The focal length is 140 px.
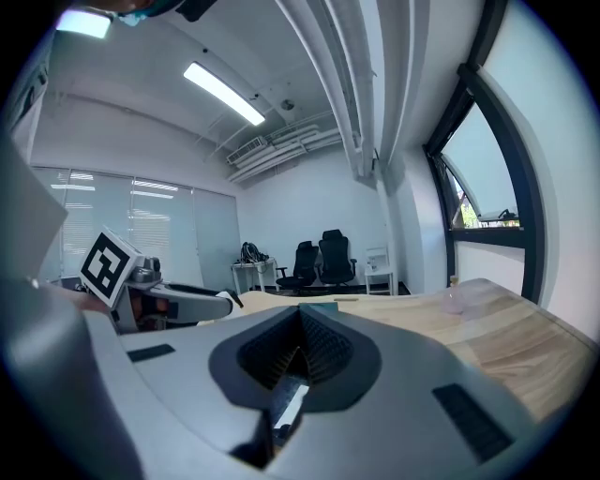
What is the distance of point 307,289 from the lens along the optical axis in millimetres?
2675

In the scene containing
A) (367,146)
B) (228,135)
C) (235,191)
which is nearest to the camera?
(367,146)

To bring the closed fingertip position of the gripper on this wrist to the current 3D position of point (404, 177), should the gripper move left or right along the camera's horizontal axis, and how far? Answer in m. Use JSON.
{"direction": "right", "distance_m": 1.130}

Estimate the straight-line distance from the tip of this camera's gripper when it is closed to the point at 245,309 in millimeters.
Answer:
701

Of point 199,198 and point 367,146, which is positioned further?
point 199,198

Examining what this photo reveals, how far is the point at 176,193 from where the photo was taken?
6.714 feet

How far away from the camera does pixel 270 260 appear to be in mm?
2908

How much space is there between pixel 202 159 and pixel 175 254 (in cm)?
203.3

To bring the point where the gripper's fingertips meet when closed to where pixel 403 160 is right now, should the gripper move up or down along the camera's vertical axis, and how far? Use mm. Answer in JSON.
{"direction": "up", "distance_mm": 831}

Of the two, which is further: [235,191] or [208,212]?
[235,191]

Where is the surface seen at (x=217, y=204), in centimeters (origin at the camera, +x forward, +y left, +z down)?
(283.8, 183.3, -71.4)

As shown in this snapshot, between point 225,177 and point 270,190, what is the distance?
3.871 ft

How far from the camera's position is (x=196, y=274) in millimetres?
2237

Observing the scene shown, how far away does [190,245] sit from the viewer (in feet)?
7.316

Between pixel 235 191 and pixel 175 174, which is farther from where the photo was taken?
pixel 235 191

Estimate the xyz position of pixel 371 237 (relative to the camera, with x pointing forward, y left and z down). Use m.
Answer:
(2.300, -1.220, 0.009)

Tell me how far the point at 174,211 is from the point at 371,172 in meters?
3.470

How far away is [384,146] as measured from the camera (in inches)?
56.27

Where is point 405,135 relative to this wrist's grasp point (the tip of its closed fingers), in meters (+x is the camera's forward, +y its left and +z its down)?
(0.829, -0.942, -0.964)

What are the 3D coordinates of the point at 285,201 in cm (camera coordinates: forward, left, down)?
(293.5, 32.8, -76.3)

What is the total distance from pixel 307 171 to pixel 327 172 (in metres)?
0.436

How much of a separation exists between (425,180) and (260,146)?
259.3cm

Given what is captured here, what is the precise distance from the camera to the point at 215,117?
190.5 centimetres

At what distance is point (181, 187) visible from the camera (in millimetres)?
2124

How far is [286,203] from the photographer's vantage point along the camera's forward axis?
9.591 feet

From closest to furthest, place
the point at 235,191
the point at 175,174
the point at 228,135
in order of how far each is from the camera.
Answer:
the point at 175,174 → the point at 228,135 → the point at 235,191

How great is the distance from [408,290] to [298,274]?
182.5cm
